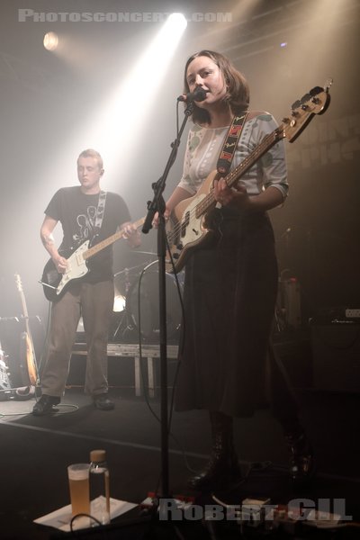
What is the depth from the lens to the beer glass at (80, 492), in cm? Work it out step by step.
Edge pixels: (78, 463), (79, 514)
Actual size across the line of sight: about 19.8 cm
Apparent size = sqrt((79 - 78)^2 + (514 - 463)^2) = 51 px
Focal length: about 520 px
Depth = focal length * actual size / apparent size = 520 * 19.8 / 51 = 201.9 cm
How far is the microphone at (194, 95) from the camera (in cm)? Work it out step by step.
Edge pixels: (178, 101), (203, 87)
Actual size across the line of sight: about 12.3 cm
Apparent size = sqrt((203 - 178)^2 + (101 - 87)^2) = 29 px
Depth = focal length * actual size / apparent size = 520 * 12.3 / 29 = 220.6 cm
